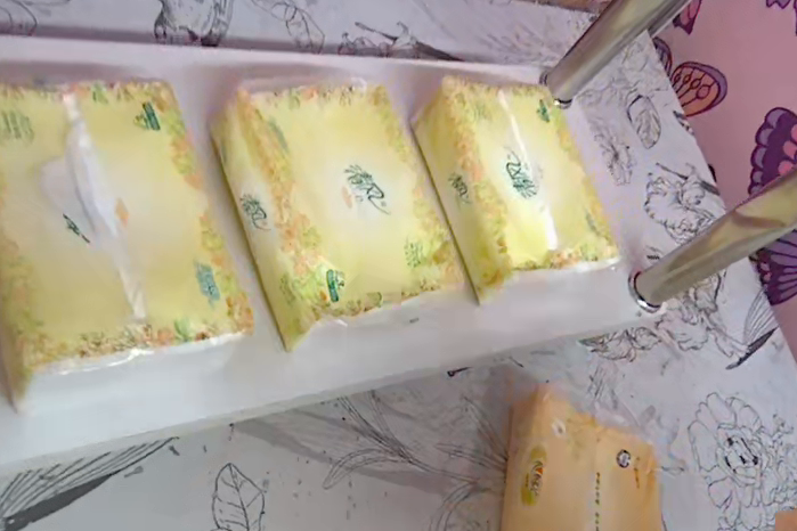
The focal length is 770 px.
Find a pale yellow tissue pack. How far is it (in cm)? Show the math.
Pixel: (76, 181)
Edge pixels: (48, 83), (132, 355)
Apparent size = sqrt((132 - 48)^2 + (355 - 83)^2) = 285 px
True size: about 11.8 cm
Depth = focal length * true size / apparent size = 770 * 11.8 / 285 = 31.9 cm
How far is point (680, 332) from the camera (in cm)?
64.0
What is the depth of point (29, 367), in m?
0.278
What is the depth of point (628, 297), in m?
0.522
